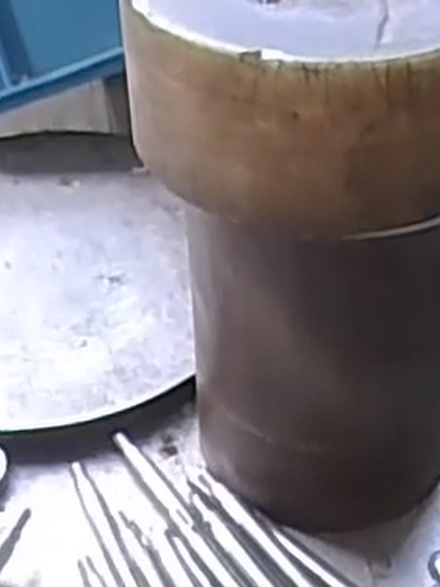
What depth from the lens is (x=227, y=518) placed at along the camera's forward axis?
1.641ft

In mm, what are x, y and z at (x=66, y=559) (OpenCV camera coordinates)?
(-73, 126, 503)

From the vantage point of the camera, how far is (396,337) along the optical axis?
18.06 inches

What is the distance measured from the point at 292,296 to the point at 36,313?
23.0cm

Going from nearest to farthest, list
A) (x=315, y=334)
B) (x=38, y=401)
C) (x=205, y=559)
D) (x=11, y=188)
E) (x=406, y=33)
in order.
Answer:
(x=406, y=33) → (x=315, y=334) → (x=205, y=559) → (x=38, y=401) → (x=11, y=188)

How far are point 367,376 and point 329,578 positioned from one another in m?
0.099

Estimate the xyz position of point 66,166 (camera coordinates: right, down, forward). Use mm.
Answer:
(-100, -82, 716)

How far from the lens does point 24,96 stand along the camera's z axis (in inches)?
27.59

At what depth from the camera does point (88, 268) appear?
25.01 inches

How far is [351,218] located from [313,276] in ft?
0.105

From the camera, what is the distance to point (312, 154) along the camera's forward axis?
370 mm

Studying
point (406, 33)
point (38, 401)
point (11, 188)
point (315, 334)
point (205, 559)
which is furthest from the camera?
point (11, 188)

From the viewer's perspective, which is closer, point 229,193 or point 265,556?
point 229,193

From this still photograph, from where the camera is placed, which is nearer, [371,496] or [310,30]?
[310,30]

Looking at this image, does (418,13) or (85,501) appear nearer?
(418,13)

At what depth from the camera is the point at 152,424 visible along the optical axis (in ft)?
1.873

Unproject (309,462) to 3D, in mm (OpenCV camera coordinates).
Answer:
(40, 76, 481)

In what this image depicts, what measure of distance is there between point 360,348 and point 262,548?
11.2 centimetres

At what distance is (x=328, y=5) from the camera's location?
1.231 ft

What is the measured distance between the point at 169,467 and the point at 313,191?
0.692 feet

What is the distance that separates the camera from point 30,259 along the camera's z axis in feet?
2.112

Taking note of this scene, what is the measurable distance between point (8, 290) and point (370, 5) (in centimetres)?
31.8

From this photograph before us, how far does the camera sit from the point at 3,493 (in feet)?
1.761
